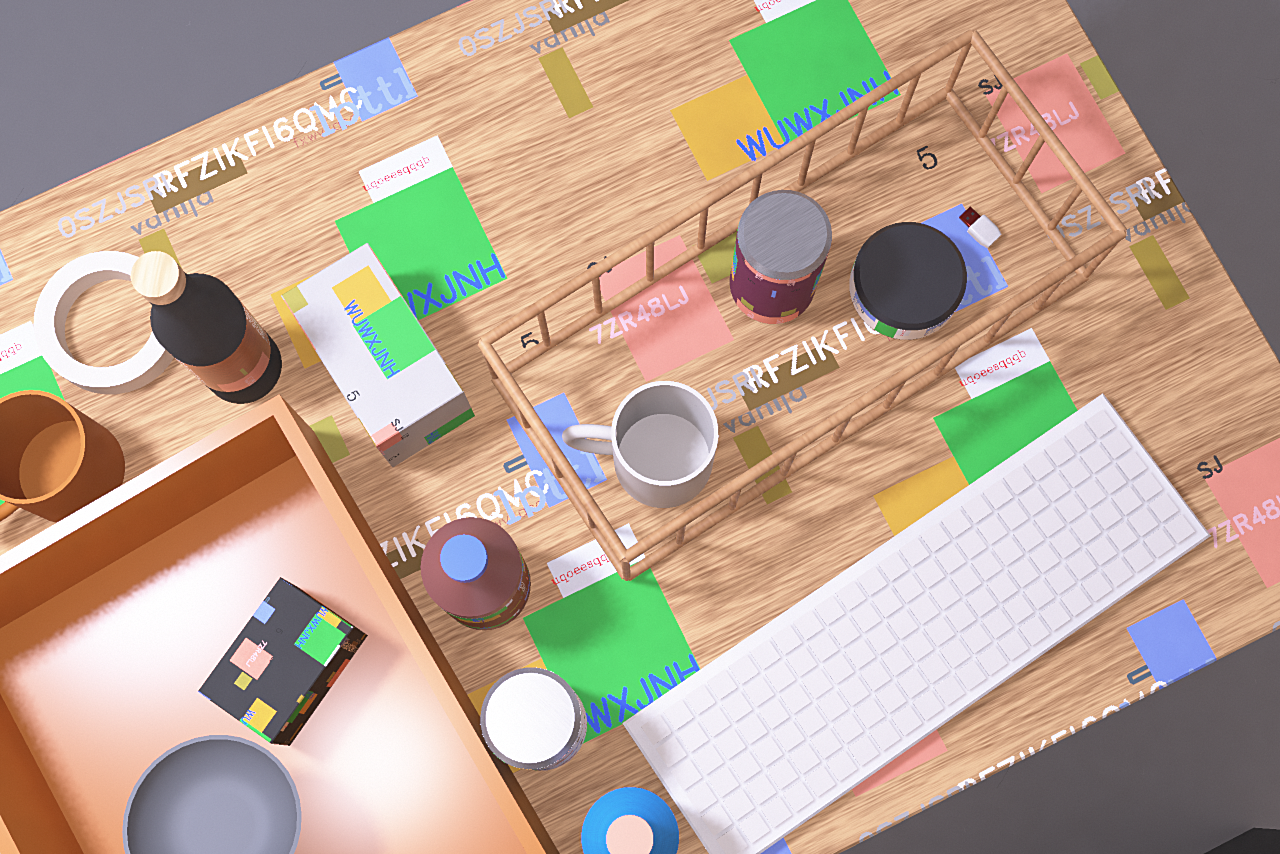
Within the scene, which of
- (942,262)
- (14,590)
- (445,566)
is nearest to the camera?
(445,566)

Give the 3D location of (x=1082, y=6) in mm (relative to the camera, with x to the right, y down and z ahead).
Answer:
(543, -516, 2035)

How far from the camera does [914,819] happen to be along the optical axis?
183.1 cm

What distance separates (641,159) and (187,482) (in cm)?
42.5

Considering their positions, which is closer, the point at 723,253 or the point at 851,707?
the point at 851,707

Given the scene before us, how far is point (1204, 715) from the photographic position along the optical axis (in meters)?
1.854

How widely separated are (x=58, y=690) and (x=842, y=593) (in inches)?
22.64

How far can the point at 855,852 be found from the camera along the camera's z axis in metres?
1.824

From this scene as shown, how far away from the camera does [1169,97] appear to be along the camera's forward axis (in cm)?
200.9

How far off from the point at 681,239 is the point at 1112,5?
1005 millimetres

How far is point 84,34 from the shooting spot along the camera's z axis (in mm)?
2032

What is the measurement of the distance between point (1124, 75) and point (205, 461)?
1328 mm

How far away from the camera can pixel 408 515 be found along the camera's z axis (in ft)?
4.053

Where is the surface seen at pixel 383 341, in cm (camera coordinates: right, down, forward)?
(-18.3, -6.1, 118.0)

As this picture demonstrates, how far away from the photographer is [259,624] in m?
1.152

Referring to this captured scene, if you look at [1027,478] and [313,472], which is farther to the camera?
[1027,478]

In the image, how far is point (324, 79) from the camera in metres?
1.309
